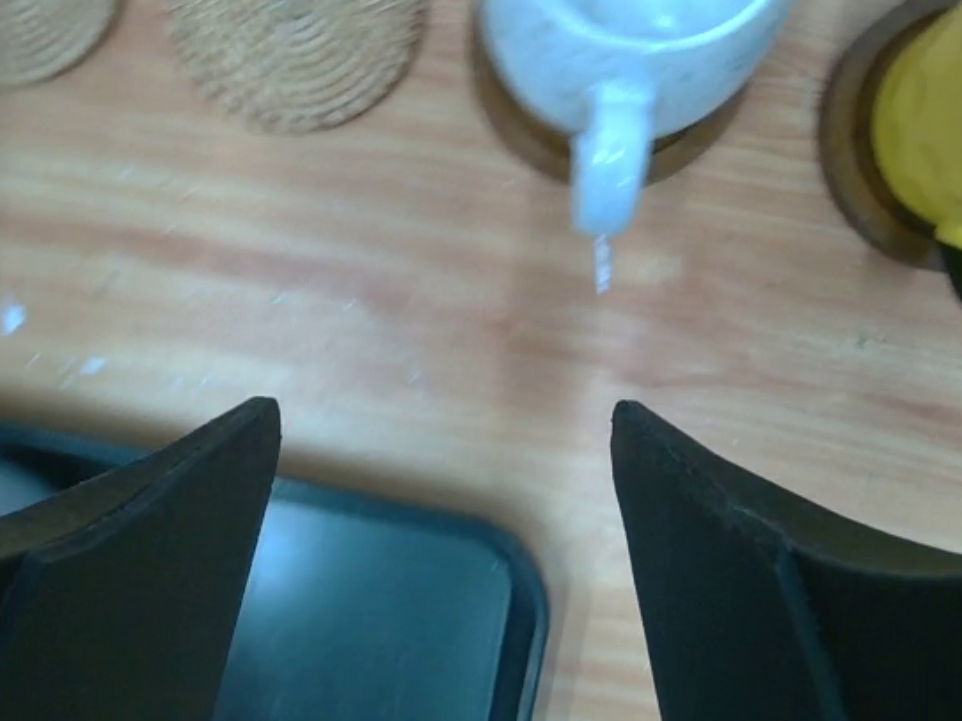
1. Which thirds line would the yellow cup have to cross the centre of the frame to reach: left or right?
left
2. If I draw an arrow from the yellow cup to the gripper, does it point left or right?
left
